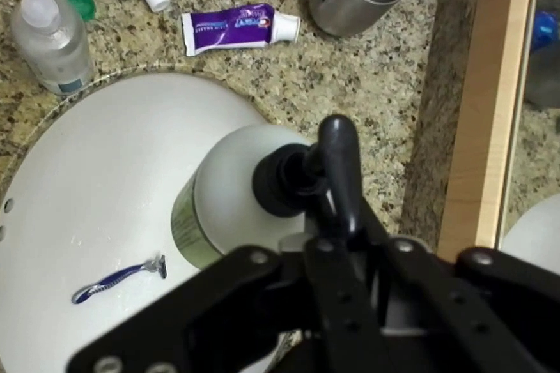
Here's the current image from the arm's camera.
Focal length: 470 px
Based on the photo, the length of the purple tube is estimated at 13 cm.
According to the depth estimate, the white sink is 52 cm from the camera.
